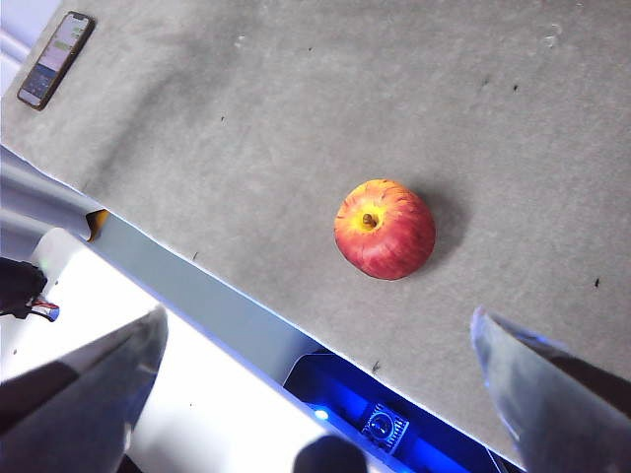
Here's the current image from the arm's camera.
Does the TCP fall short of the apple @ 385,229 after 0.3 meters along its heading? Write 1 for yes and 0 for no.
0

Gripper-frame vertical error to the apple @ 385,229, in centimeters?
3.2 down

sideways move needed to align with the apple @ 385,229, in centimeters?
4.2 to the right

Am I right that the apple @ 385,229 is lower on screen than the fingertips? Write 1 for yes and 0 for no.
0

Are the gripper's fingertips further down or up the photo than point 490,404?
up

